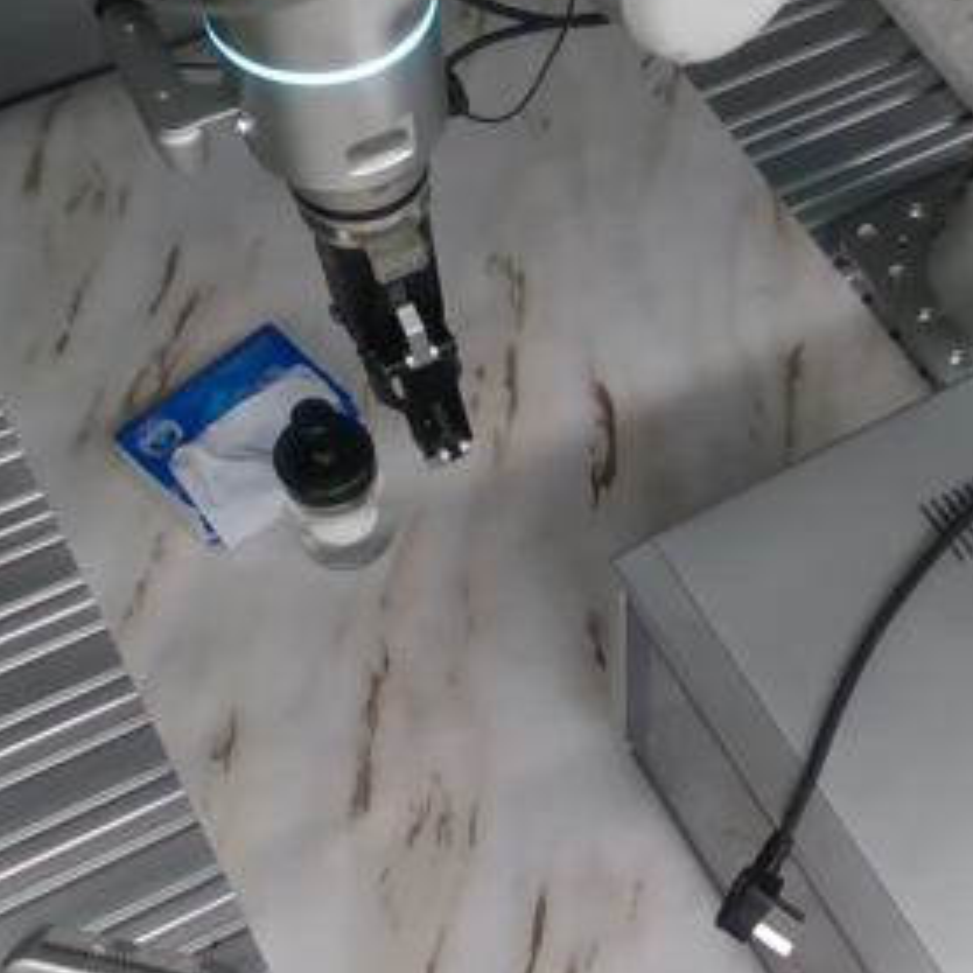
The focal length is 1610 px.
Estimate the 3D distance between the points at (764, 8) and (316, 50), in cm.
18.5
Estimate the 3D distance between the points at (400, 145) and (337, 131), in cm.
3.4
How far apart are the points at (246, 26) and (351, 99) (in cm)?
5.5
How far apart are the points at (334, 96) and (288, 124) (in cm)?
3.0
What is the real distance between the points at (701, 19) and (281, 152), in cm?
21.1
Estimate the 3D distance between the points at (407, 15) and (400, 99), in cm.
4.2
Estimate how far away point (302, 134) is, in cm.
71.1
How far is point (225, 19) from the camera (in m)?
0.664
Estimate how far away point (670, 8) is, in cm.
62.4
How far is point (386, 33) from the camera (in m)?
0.674
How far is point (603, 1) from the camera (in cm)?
64.8
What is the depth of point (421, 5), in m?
0.685
